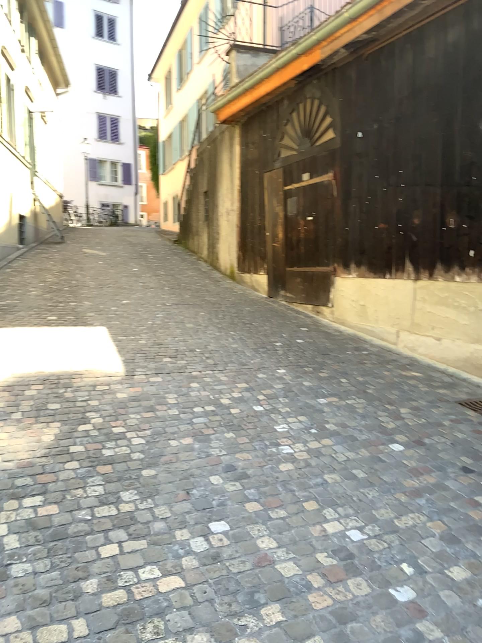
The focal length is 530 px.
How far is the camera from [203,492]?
2934 mm

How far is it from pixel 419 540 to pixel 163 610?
130cm

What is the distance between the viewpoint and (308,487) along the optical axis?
10.0 feet

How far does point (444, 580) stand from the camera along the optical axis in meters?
2.35

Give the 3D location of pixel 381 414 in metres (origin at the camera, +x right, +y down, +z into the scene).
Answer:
(1.10, 0.74, 4.20)

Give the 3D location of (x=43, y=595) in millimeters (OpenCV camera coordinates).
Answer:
(-793, 1097, 2129)

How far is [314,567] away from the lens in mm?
2379

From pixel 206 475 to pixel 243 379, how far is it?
5.82ft

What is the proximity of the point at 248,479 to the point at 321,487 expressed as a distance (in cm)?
42

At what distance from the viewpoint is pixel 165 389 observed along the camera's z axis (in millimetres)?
4461

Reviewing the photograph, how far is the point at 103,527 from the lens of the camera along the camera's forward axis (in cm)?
258

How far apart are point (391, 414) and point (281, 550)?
79.5 inches

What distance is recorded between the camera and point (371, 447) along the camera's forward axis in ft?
11.9

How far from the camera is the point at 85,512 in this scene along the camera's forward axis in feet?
8.81

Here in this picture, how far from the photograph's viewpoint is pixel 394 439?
12.3ft

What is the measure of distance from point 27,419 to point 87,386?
735 mm

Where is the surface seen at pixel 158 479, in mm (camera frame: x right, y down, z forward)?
(-476, 908, 3035)
